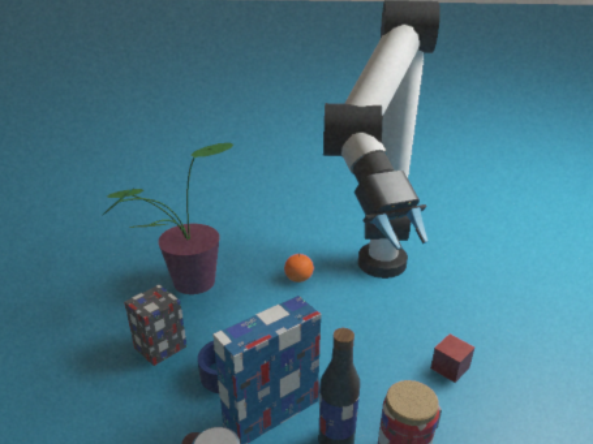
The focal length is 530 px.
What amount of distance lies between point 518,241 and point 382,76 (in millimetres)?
694

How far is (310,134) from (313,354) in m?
1.31

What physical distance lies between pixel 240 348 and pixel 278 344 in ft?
0.21

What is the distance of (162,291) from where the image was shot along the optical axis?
100.9 centimetres

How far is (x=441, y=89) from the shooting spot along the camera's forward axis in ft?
8.46

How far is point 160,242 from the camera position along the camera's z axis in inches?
45.43

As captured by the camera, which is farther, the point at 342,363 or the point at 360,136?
the point at 360,136

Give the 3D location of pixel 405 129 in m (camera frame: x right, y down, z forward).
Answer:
(0.222, -0.187, 1.088)

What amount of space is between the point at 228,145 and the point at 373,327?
1.541ft

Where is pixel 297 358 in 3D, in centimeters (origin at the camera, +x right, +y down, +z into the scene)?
(0.2, 21.7, 83.3)

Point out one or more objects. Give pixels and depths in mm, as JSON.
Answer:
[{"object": "box", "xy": [269, 367], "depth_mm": 798}, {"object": "jar", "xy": [407, 427], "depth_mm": 735}, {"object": "cube", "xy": [452, 357], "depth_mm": 943}]

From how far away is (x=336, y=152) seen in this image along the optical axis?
92.6cm

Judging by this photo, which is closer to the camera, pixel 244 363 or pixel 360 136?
pixel 244 363

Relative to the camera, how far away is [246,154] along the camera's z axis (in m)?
1.88

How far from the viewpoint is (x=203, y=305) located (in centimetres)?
115.6

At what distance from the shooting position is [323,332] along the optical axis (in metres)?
1.08

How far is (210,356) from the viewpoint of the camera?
989 millimetres
